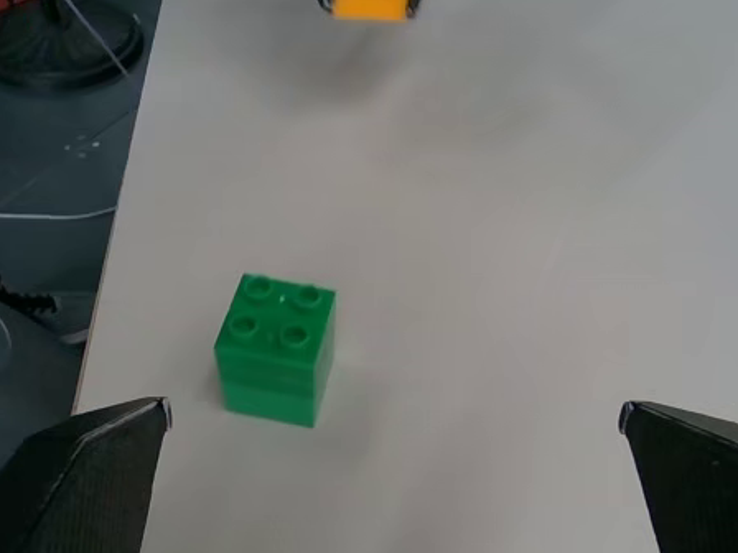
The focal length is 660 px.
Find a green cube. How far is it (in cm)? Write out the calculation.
Location: (275, 334)
Endpoints: (260, 415), (288, 283)
Apparent size = √((288 − 260)² + (415 − 283)²) = 135 px
Actual size ≈ 4.4 cm
Depth = focal length × actual size / apparent size = 660 × 4.4 / 135 = 21.5 cm
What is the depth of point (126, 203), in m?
0.279
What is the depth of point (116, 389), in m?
0.224
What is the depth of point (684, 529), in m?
0.084
